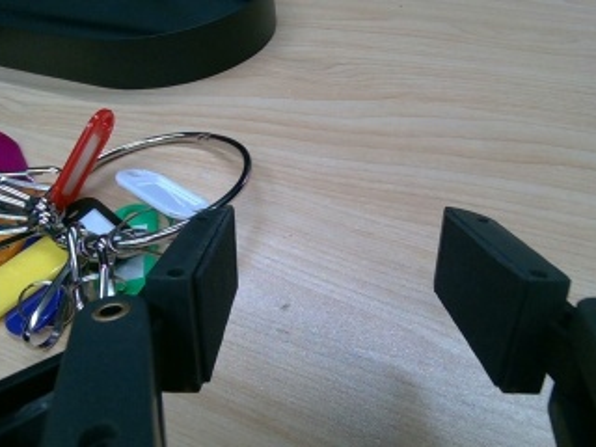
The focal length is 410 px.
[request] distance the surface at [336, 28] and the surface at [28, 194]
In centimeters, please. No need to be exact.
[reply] 21 cm
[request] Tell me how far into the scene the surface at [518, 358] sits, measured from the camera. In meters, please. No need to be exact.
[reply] 0.07 m
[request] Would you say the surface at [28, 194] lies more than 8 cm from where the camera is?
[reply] yes
